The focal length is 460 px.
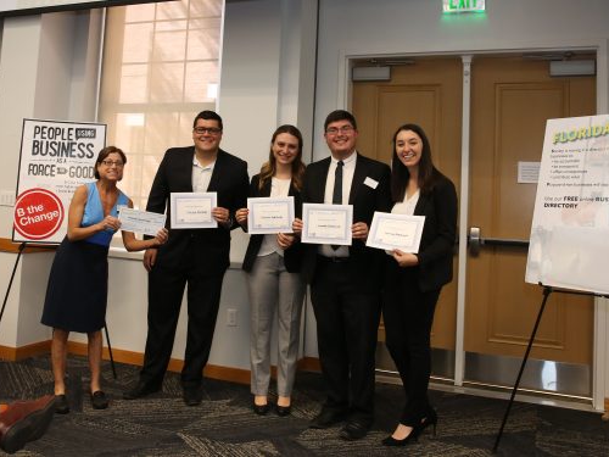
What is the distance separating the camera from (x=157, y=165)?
3.64 m

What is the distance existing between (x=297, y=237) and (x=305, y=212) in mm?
219

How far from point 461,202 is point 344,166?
1.18 metres

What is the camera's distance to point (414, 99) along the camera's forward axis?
3362 millimetres

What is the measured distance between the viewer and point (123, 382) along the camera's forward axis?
9.97ft

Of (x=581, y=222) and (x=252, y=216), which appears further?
(x=252, y=216)

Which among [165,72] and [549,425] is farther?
[165,72]

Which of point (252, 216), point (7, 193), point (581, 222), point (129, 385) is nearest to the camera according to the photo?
point (581, 222)

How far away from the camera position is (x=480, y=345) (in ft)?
10.4

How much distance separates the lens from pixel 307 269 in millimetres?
2357

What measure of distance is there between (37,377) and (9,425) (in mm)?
1856

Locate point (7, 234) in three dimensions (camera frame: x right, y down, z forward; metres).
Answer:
(-2.21, 0.04, 3.51)

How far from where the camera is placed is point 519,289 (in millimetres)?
3097

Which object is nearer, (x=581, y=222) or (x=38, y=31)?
(x=581, y=222)

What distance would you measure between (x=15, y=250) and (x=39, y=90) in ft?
3.95

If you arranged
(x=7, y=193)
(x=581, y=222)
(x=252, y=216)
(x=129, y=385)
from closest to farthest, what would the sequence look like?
1. (x=581, y=222)
2. (x=252, y=216)
3. (x=129, y=385)
4. (x=7, y=193)

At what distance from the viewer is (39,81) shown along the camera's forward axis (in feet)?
11.6

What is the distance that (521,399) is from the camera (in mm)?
2922

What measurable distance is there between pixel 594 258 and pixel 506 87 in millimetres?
1648

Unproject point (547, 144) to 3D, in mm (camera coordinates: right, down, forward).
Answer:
(1173, -406, 2169)

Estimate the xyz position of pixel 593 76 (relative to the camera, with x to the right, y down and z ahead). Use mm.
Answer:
(1908, -1005, 2953)

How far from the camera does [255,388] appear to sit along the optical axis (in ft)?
8.50

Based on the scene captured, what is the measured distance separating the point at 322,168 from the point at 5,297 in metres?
2.35
